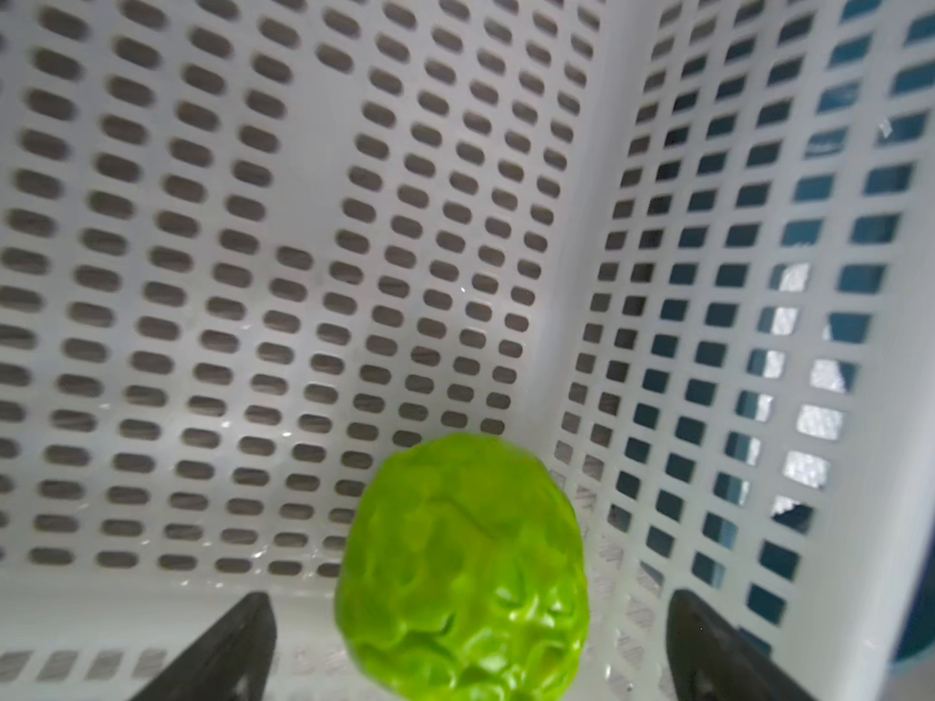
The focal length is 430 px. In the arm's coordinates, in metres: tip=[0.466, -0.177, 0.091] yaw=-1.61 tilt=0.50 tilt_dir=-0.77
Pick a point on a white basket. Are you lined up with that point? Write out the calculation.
White basket: at (224, 246)
Going straight down, the gripper lands at: (461, 617)
Gap right in the picture ≈ -0.051 m
Gap up in the picture ≈ 0.082 m
Picture right, in the arm's axes = (cos(yaw), sin(yaw)) = (cos(-1.61), sin(-1.61)) = (-0.039, -0.999)
Picture up, in the arm's axes = (-sin(yaw), cos(yaw)) = (0.999, -0.039)
Move = gap right × picture right + gap up × picture up = -0.051 × (-0.039, -0.999) + 0.082 × (0.999, -0.039) = (0.084, 0.048) m
Target = tip + move = (0.466, -0.177) + (0.084, 0.048) = (0.550, -0.129) m
Distance to move = √(0.084² + 0.048²) = 0.097 m
Lined up (within 0.02 m)? 0.097 ≥ 0.02, so no
